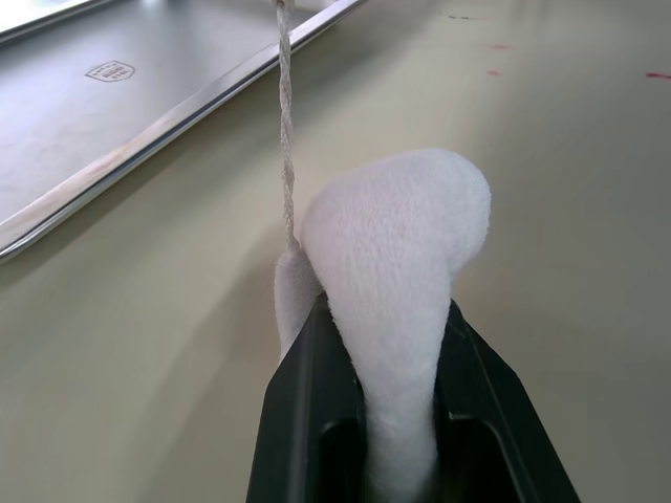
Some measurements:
depth from camera for the spot at (x=40, y=306)
I need it in cm. Answer in JSON.
=> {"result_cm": 12.0}
depth from camera for the spot at (x=146, y=245)
I need it in cm. Answer in JSON.
=> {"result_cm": 13.6}
depth from camera for the spot at (x=152, y=219)
I need it in cm. Answer in JSON.
=> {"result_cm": 14.4}
depth from camera for the spot at (x=323, y=112)
I need it in cm. Answer in JSON.
=> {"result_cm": 18.6}
depth from camera for the spot at (x=376, y=200)
I need it in cm. Answer in JSON.
=> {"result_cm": 7.2}
depth from camera for the spot at (x=105, y=375)
I need it in cm. Answer in JSON.
=> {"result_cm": 10.6}
